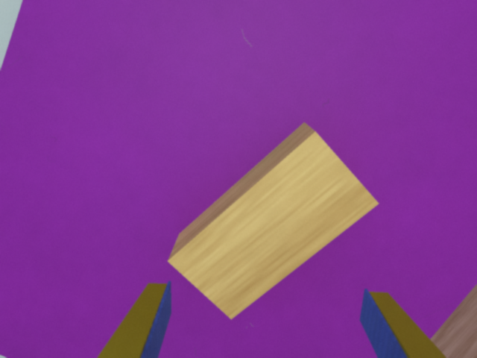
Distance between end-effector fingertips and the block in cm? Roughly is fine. 4 centimetres
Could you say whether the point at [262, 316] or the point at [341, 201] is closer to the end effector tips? the point at [341, 201]
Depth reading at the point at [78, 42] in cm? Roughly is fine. 15 centimetres
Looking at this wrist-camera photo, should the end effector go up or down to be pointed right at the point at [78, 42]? up
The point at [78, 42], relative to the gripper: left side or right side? left
